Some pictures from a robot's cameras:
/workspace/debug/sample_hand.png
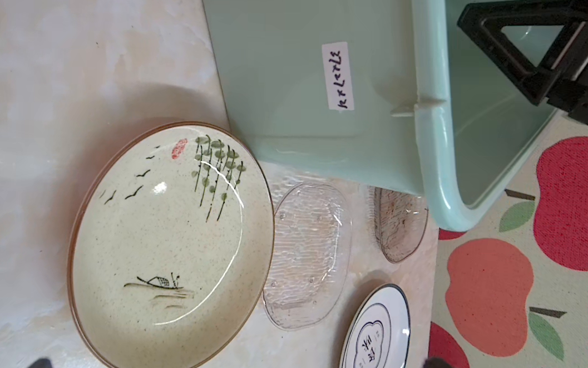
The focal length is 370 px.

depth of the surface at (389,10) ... 18.8 cm
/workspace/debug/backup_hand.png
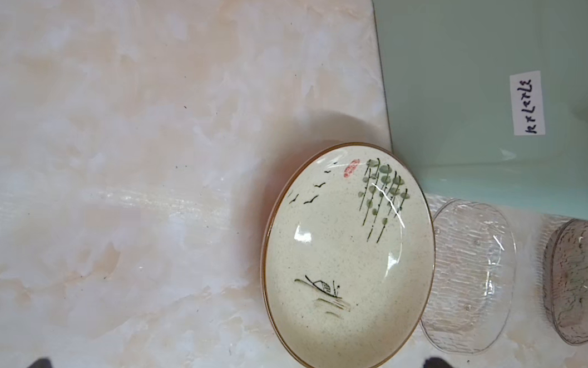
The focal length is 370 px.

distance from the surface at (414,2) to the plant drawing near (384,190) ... 15.3 cm
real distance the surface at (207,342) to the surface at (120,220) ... 11.3 cm
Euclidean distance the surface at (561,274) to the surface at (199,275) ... 47.6 cm
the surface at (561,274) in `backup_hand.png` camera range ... 53.4 cm
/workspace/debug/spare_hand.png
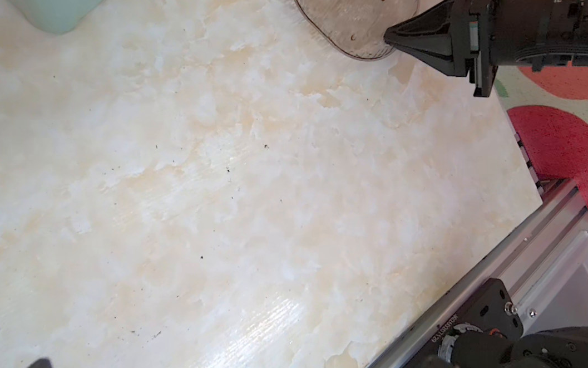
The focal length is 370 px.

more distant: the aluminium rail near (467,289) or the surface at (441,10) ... the aluminium rail near (467,289)
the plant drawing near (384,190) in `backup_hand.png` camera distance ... 36.4 cm
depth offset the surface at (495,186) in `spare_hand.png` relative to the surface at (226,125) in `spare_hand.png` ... 17.0 cm
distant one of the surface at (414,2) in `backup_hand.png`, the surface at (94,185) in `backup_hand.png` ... the surface at (414,2) in `backup_hand.png`
